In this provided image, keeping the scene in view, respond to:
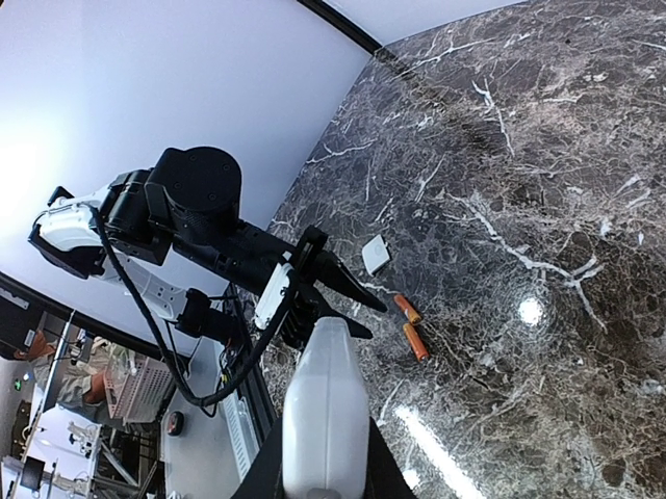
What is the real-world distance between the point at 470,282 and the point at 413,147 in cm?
24.5

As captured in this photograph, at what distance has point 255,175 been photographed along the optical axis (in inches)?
33.58

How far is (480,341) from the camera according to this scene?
0.265m

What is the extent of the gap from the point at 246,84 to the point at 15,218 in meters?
0.678

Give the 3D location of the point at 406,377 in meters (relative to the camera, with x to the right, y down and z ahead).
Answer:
(0.077, 0.118, 0.312)

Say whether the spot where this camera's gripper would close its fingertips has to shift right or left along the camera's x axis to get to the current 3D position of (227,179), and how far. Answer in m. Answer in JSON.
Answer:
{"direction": "left", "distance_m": 0.069}

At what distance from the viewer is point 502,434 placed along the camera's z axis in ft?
0.691

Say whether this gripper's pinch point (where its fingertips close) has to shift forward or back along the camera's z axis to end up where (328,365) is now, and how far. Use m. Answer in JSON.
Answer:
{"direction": "back", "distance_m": 0.017}

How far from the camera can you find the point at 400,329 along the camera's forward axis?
1.144ft

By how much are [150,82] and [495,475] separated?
912 mm

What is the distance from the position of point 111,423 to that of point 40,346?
39.9 centimetres

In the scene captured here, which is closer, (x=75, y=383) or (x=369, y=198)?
(x=369, y=198)

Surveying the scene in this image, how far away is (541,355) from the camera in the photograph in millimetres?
215

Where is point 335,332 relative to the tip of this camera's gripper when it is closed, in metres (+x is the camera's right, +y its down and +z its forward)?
(0.003, -0.029, 0.006)

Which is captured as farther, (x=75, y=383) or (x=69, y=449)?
(x=69, y=449)

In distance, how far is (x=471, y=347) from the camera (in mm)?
269

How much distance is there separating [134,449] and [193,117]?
147.01 inches

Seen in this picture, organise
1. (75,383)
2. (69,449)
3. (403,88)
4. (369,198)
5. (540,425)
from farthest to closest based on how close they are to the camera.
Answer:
(69,449) → (75,383) → (403,88) → (369,198) → (540,425)

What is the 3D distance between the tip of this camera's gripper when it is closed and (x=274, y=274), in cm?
18.5

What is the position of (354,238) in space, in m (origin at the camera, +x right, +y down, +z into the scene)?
(0.044, -0.017, 0.500)

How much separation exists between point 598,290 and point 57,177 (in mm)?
981

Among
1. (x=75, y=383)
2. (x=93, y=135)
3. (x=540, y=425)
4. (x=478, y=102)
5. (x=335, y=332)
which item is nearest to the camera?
(x=335, y=332)

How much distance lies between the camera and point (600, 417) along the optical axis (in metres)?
0.158

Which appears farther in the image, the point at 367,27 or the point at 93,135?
the point at 367,27

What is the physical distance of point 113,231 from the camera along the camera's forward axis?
0.934 ft

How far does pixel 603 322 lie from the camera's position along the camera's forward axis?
18.4cm

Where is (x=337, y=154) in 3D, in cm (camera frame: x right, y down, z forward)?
(2.9, -19.2, 69.3)
